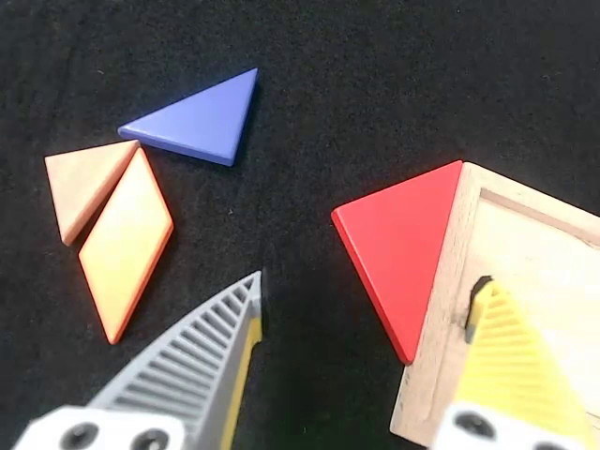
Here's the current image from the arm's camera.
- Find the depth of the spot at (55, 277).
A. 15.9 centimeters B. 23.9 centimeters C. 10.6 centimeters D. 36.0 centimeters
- A.
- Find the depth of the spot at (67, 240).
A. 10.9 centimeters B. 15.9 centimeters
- B.
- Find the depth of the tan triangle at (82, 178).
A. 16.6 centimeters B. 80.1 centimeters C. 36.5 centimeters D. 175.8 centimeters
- A.
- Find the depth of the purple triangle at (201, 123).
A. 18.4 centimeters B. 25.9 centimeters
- A.
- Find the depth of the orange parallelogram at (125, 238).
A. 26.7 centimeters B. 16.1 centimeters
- B.
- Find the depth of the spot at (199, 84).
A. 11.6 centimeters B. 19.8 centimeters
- B.
